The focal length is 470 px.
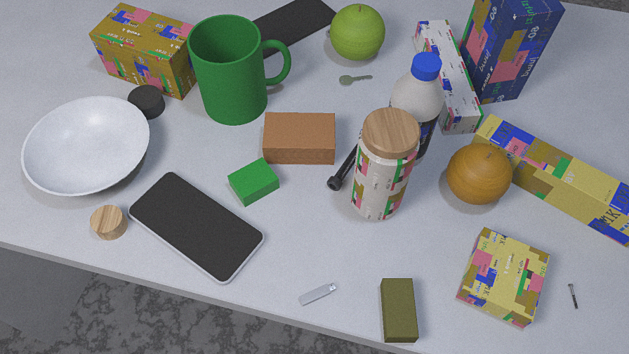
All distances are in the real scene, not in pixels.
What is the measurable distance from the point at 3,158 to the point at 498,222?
2.040 ft

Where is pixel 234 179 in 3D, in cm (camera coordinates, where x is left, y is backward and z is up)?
(9.5, -56.5, -0.3)

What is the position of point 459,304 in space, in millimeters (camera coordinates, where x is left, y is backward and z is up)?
(-156, -508, -137)

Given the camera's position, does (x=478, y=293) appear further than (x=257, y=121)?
No

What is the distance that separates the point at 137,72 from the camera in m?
0.65

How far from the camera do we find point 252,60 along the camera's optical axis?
1.838ft

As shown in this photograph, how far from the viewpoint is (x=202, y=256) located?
1.727 feet

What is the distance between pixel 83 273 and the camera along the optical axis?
1.42 meters

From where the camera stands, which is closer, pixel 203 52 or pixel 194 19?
pixel 203 52

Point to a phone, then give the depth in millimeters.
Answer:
(293, 22), 736 millimeters

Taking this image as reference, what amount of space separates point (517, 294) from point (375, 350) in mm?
943

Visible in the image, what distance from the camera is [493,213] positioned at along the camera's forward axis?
568 mm

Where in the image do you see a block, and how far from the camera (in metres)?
[253, 181], 0.564 metres

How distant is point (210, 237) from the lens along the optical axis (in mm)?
539

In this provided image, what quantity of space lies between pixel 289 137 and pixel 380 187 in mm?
145

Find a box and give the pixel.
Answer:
(299, 138)

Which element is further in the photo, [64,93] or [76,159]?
[64,93]

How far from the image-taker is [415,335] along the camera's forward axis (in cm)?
46.8

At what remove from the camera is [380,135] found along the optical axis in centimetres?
45.3

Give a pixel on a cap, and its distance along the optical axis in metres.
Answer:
[147, 100], 0.630 metres

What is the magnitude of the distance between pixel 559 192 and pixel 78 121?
0.60 metres
